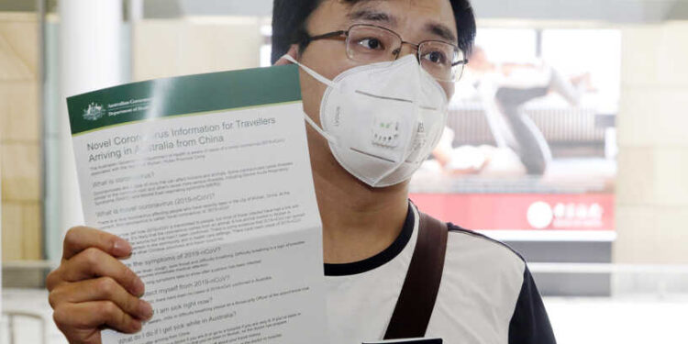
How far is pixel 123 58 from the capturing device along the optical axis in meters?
4.43

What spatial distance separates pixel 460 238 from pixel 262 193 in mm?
518

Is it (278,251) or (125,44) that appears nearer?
(278,251)

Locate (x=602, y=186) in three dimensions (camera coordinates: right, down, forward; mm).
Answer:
(1710, 97, 4418)

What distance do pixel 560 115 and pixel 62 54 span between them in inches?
122

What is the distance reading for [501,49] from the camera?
434 centimetres

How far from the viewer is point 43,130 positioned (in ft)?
15.6

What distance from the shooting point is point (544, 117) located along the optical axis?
432cm

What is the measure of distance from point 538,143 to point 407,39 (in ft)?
11.3

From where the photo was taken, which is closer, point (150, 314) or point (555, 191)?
point (150, 314)

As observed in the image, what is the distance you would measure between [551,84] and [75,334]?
156 inches

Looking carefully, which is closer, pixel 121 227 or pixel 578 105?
pixel 121 227

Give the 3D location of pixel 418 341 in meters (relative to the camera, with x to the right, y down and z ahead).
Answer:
(0.12, 0.27, 1.08)

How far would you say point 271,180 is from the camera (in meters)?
0.82

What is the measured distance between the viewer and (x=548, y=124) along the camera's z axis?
4316mm

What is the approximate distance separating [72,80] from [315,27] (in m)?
3.17

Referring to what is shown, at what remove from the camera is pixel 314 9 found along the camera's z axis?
1146 millimetres

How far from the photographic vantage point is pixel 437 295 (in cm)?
114

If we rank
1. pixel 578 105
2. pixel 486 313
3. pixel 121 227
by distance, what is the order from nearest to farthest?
pixel 121 227 < pixel 486 313 < pixel 578 105

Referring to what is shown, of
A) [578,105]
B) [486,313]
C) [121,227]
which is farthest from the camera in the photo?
[578,105]

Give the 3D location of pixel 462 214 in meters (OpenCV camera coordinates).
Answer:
(0.80, 0.29, 4.52)

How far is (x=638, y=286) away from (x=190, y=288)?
4347mm

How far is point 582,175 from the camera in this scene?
4398mm
